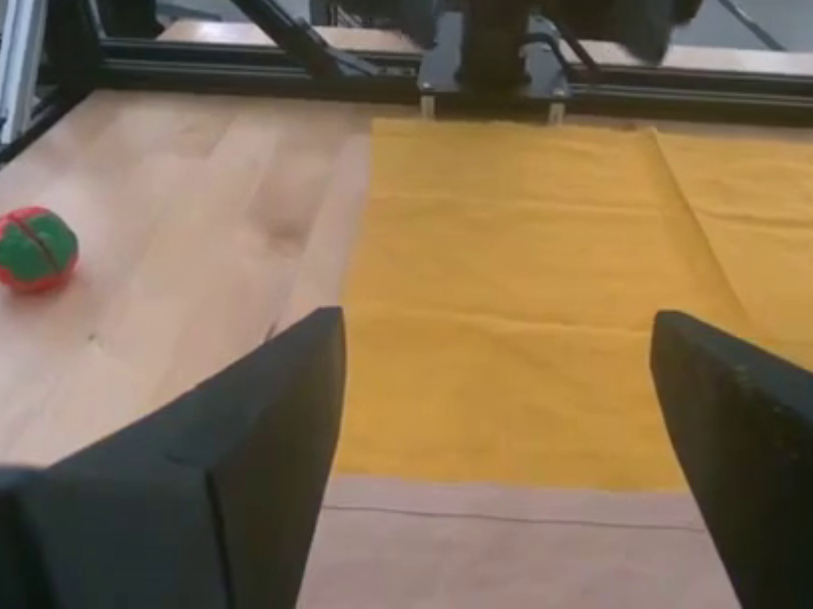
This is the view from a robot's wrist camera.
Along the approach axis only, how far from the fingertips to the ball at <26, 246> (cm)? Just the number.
21.0
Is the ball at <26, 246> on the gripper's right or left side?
left
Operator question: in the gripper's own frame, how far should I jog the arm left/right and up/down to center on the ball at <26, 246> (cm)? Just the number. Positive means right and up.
-21.6, -6.0
